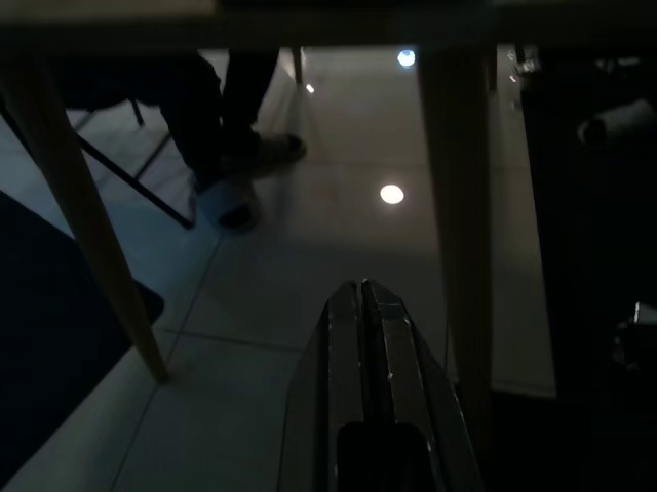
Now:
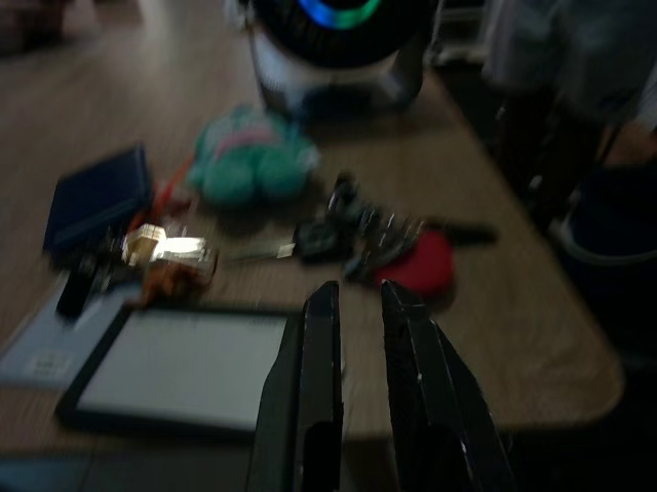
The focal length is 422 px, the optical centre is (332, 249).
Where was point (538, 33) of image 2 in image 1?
out of view
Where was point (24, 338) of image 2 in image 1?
out of view
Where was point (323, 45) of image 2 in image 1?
out of view
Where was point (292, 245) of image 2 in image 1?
out of view
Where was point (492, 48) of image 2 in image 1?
out of view
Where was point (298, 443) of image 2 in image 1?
on the gripper
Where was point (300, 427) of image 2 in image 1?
on the gripper
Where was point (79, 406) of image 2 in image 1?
out of view
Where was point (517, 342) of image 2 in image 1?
out of view
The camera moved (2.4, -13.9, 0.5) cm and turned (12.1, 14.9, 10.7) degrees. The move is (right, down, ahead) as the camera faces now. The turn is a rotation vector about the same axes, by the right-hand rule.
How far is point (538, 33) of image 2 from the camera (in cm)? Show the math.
Match in image 1: out of view, so can't triangulate
Depth by eye ≈ 85.2 cm
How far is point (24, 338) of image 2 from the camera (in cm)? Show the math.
Match in image 1: out of view, so can't triangulate
Depth by eye ≈ 20.3 cm
